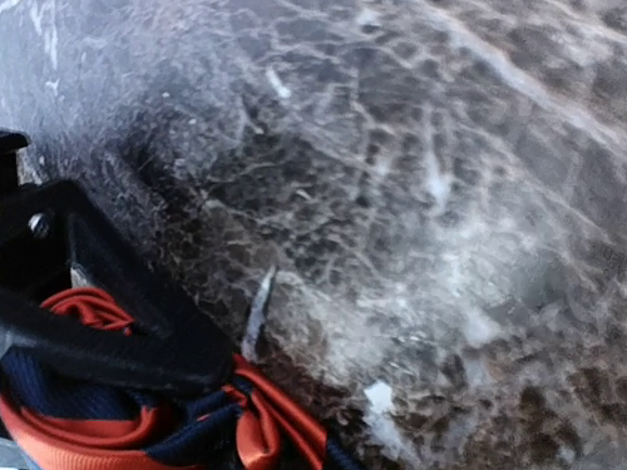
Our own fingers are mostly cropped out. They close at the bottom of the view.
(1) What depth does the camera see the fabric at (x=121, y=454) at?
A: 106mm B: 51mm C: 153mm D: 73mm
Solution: D
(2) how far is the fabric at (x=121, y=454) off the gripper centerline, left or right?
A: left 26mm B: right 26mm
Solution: A
